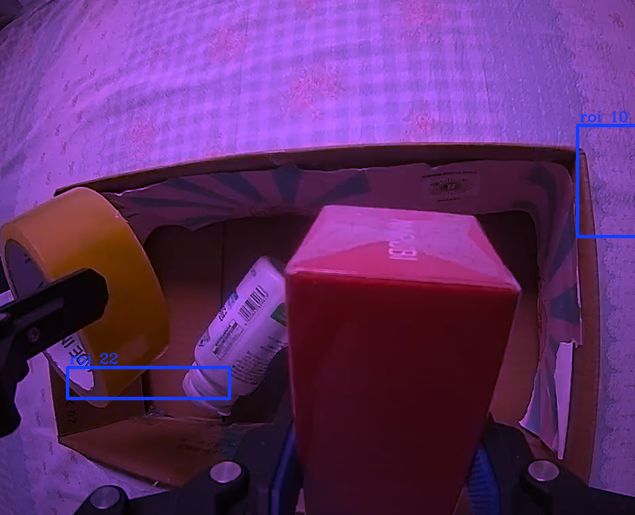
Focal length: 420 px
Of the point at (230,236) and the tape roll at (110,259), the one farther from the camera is the point at (230,236).
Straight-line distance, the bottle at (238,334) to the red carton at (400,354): 18.2 centimetres.
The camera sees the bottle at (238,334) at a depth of 24.1 centimetres.
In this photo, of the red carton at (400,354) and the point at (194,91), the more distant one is the point at (194,91).
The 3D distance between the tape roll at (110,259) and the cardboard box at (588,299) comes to 19.4 centimetres.
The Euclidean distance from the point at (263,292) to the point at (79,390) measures 12.0 centimetres.
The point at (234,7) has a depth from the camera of 34.3 centimetres.
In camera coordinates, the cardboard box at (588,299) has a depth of 14.0 centimetres.
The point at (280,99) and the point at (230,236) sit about 11.3 centimetres from each other.
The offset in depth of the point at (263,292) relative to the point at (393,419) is 16.3 centimetres.
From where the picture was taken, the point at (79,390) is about 17.7 centimetres away.
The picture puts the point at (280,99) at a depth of 30.7 centimetres.
